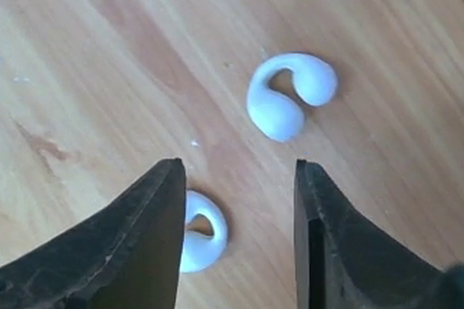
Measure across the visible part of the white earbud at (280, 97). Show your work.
Real size ≈ 2.8 cm
Edge pixels: (254, 123), (319, 59)
Apparent size = √((319 − 254)² + (123 − 59)²) = 91 px
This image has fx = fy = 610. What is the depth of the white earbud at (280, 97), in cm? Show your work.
Distance from the camera = focal length × real size / apparent size = 610 × 2.8 / 91 = 18.8 cm
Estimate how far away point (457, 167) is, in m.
0.177
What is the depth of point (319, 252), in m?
0.090
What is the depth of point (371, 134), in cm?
18.3
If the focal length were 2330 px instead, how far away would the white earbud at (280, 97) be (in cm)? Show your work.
Distance from the camera = focal length × real size / apparent size = 2330 × 2.8 / 91 = 71.7 cm
